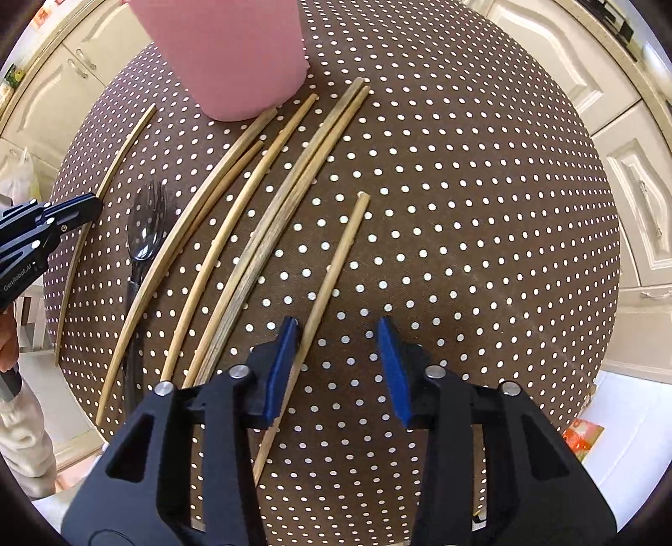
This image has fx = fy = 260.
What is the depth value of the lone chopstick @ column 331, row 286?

11.6 cm or so.

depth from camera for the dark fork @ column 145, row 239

Roughly 12.0 cm.

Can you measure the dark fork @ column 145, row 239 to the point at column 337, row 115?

I'd say 12.8 cm.

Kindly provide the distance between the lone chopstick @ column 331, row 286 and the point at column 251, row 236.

Approximately 4.4 cm.

